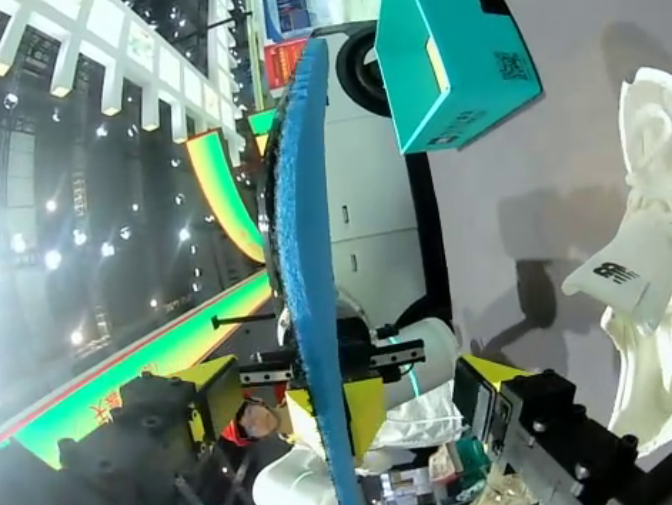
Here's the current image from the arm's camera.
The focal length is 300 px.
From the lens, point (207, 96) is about 6.02 meters away.
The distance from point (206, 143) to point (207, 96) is 1.38 meters.
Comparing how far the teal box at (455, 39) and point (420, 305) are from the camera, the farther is point (420, 305).
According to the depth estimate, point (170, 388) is 0.07 meters from the camera.
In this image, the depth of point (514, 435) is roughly 0.06 meters.
